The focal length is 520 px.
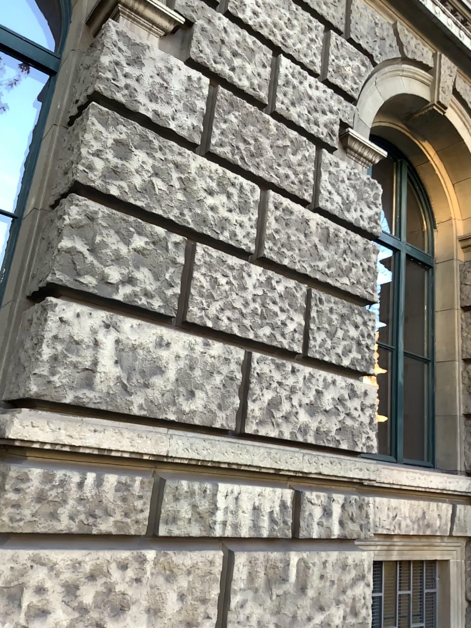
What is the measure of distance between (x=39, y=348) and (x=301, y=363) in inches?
60.5

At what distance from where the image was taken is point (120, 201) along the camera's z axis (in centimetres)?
258

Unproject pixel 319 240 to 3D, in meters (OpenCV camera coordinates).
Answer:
(0.55, -0.44, 3.41)

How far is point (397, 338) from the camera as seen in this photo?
486 cm

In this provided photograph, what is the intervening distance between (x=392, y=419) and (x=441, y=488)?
659mm

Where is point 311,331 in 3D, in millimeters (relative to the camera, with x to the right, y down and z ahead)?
(474, 147, 3223)

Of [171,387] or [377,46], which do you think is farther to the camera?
[377,46]

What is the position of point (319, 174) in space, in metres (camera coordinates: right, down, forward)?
(0.57, -0.90, 3.55)

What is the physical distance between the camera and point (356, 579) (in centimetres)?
307

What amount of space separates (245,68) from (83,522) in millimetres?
2732

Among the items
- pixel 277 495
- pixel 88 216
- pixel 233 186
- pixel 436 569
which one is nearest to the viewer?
pixel 88 216

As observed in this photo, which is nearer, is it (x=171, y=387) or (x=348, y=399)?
(x=171, y=387)

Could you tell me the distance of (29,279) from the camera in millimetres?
2578

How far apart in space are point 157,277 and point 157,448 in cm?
83

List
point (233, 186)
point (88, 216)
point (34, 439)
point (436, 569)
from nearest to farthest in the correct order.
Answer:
1. point (34, 439)
2. point (88, 216)
3. point (233, 186)
4. point (436, 569)

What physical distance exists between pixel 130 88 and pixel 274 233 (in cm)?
114

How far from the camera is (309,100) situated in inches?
142

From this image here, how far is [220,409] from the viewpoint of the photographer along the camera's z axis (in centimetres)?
273

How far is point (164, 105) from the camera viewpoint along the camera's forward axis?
2836mm

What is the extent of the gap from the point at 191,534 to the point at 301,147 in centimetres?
246

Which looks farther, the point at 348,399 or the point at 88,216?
the point at 348,399

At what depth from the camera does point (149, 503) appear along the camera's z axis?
238 centimetres

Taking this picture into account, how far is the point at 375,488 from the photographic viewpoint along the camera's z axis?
3488 mm
